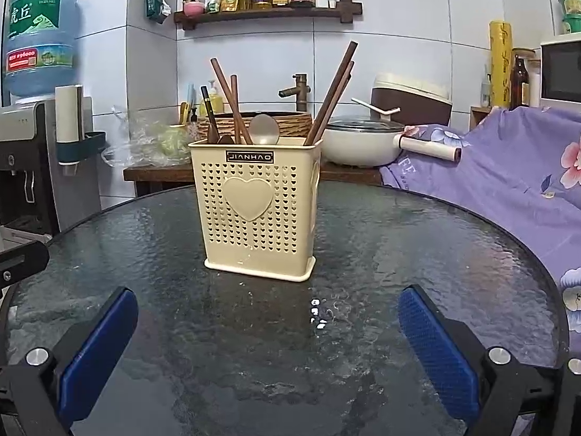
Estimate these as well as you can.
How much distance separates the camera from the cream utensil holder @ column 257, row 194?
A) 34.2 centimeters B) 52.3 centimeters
A
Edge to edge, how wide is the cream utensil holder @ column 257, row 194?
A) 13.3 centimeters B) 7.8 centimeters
A
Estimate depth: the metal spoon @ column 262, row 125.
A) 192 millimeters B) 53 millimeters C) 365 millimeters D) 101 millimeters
C
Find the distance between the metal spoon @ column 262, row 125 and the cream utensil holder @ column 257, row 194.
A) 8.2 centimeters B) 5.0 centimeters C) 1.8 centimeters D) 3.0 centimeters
A
